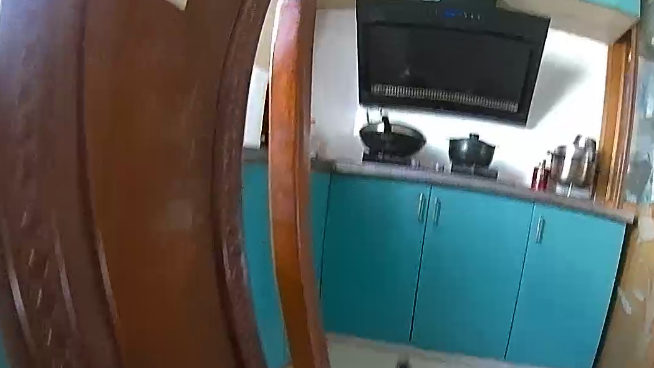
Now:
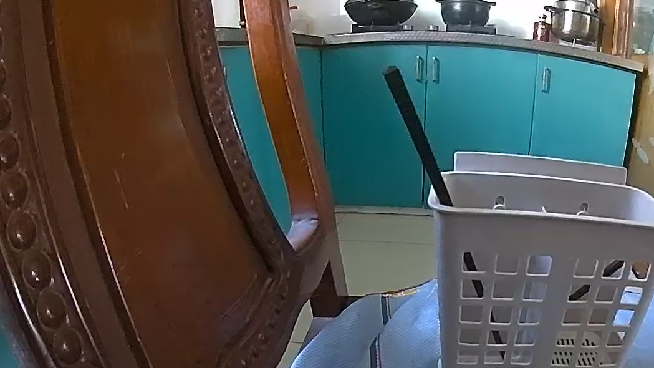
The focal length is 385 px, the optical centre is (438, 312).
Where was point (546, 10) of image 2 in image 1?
[547, 155]
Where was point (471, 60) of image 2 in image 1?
[470, 206]
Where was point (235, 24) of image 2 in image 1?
[257, 143]
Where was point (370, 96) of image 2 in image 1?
[371, 231]
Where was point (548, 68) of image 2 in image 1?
[543, 218]
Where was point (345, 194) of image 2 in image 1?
[336, 322]
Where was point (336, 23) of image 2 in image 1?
[349, 146]
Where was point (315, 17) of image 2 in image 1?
[330, 135]
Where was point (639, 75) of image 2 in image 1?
[629, 226]
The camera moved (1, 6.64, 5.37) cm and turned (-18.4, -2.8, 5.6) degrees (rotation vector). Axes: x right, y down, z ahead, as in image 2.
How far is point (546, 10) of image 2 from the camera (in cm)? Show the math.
In image 1: (547, 155)
Lens distortion: too large to triangulate
Estimated depth ≈ 140.8 cm
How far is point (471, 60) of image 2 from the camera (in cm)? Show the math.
In image 1: (470, 206)
Lens distortion: too large to triangulate
Estimated depth ≈ 125.1 cm
